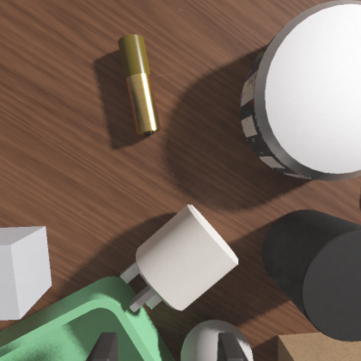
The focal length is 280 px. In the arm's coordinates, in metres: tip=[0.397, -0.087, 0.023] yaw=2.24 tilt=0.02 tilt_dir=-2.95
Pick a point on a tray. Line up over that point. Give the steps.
Tray: pixel (73, 351)
Where the gripper would land: (167, 287)
Gap right in the picture ~ -0.062 m
Gap up in the picture ~ -0.051 m
Picture right, in the arm's axes = (cos(yaw), sin(yaw)) = (cos(2.24), sin(2.24)) = (-0.620, 0.784)
Picture up, in the arm's axes = (-sin(yaw), cos(yaw)) = (-0.784, -0.620)
Move = gap right * picture right + gap up * picture up = -0.062 * (-0.620, 0.784) + (-0.051) * (-0.784, -0.620) = (0.078, -0.017) m
Target = tip + move = (0.397, -0.087) + (0.078, -0.017) = (0.475, -0.104) m
Length of the move = sqrt(0.078**2 + (-0.017)**2) = 0.080 m
Already lined up (within 0.02 m)? 0.080 >= 0.02, so no
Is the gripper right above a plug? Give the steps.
Plug: pixel (179, 261)
Where the gripper would land: (167, 287)
Gap right in the picture ~ 0.006 m
Gap up in the picture ~ 0.027 m
Picture right, in the arm's axes = (cos(yaw), sin(yaw)) = (cos(2.24), sin(2.24)) = (-0.620, 0.784)
Picture up, in the arm's axes = (-sin(yaw), cos(yaw)) = (-0.784, -0.620)
Move = gap right * picture right + gap up * picture up = 0.006 * (-0.620, 0.784) + 0.027 * (-0.784, -0.620) = (-0.025, -0.012) m
Target = tip + move = (0.397, -0.087) + (-0.025, -0.012) = (0.372, -0.099) m
Length of the move = sqrt((-0.025)**2 + (-0.012)**2) = 0.028 m
Lined up (within 0.02 m)? 0.028 >= 0.02, so no
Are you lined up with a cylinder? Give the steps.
Cylinder: pixel (340, 273)
Where the gripper would land: (167, 287)
Gap right in the picture ~ 0.079 m
Gap up in the picture ~ 0.026 m
Picture right, in the arm's axes = (cos(yaw), sin(yaw)) = (cos(2.24), sin(2.24)) = (-0.620, 0.784)
Picture up, in the arm's axes = (-sin(yaw), cos(yaw)) = (-0.784, -0.620)
Move = gap right * picture right + gap up * picture up = 0.079 * (-0.620, 0.784) + 0.026 * (-0.784, -0.620) = (-0.069, 0.046) m
Target = tip + move = (0.397, -0.087) + (-0.069, 0.046) = (0.328, -0.041) m
Length of the move = sqrt((-0.069)**2 + 0.046**2) = 0.083 m
Lined up (within 0.02 m)? 0.083 >= 0.02, so no
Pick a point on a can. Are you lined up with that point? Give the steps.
Can: pixel (333, 92)
Where the gripper would land: (167, 287)
Gap right in the picture ~ 0.078 m
Gap up in the picture ~ 0.108 m
Picture right, in the arm's axes = (cos(yaw), sin(yaw)) = (cos(2.24), sin(2.24)) = (-0.620, 0.784)
Picture up, in the arm's axes = (-sin(yaw), cos(yaw)) = (-0.784, -0.620)
Move = gap right * picture right + gap up * picture up = 0.078 * (-0.620, 0.784) + 0.108 * (-0.784, -0.620) = (-0.133, -0.006) m
Target = tip + move = (0.397, -0.087) + (-0.133, -0.006) = (0.264, -0.093) m
Length of the move = sqrt((-0.133)**2 + (-0.006)**2) = 0.133 m
Lined up (within 0.02 m)? 0.133 >= 0.02, so no
